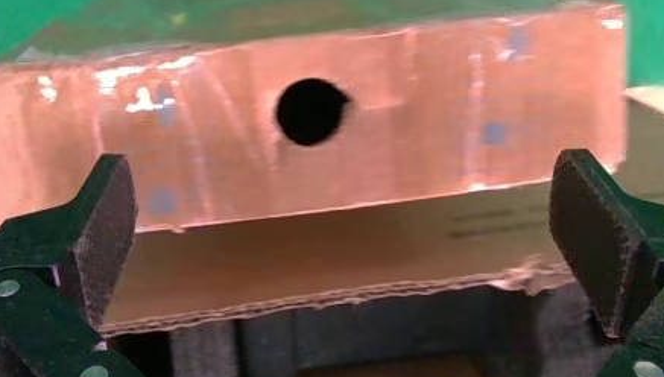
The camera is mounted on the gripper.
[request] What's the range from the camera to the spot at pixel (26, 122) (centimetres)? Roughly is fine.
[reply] 17 centimetres
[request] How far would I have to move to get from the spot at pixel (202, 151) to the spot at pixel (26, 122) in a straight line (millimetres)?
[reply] 47 millimetres
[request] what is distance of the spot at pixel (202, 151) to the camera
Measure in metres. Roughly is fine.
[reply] 0.19 metres
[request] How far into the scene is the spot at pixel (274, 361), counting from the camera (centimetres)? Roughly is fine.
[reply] 52 centimetres
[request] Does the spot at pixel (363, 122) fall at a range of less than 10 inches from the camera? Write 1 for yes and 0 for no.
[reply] 1
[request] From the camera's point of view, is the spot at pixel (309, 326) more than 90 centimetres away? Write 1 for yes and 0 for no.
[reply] 0
